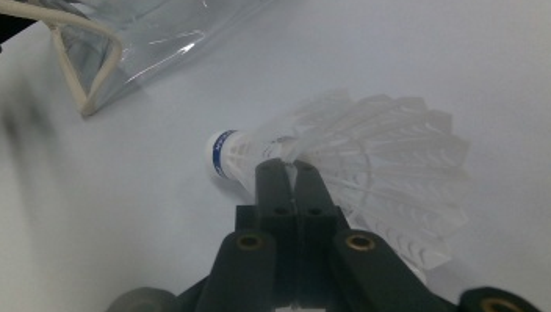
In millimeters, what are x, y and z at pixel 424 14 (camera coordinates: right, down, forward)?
(92, -87, 218)

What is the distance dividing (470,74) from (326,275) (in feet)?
0.49

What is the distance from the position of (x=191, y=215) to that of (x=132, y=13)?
0.890 feet

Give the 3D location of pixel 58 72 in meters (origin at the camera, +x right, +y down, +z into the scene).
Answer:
(-0.214, -0.082, 0.323)

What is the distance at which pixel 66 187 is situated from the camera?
221 mm

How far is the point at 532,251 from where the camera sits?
12.7 cm

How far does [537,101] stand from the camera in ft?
0.53

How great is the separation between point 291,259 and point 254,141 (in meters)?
0.09

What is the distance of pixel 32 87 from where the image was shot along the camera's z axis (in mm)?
322

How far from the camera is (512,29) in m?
0.19

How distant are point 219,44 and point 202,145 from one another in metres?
0.10

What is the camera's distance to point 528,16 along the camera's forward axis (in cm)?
19.3

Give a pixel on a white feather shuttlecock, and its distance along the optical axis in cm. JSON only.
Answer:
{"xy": [359, 149], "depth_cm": 14.0}

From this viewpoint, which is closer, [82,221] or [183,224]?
[183,224]

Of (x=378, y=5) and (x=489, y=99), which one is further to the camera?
(x=378, y=5)

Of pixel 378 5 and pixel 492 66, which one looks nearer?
pixel 492 66

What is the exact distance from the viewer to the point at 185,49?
0.28 metres

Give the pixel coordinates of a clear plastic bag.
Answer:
[140,32]

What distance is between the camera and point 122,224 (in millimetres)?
187
